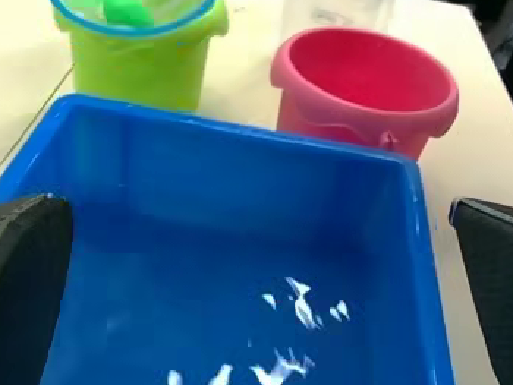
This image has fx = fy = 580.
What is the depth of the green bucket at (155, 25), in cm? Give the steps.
Real span ≈ 10.3 cm
Endpoints: (53, 7), (213, 36)
Apparent span = √((213 - 53)² + (36 - 7)²) = 163 px
Distance = focal length × real span / apparent span = 580 × 10.3 / 163 = 36.7 cm
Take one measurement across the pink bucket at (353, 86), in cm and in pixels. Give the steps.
Real span ≈ 11.3 cm
Endpoints: (271, 69), (458, 108)
Apparent span = √((458 - 271)² + (108 - 69)²) = 191 px
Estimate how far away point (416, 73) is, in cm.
39.4
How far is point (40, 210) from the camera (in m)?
0.083
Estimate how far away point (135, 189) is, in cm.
32.6
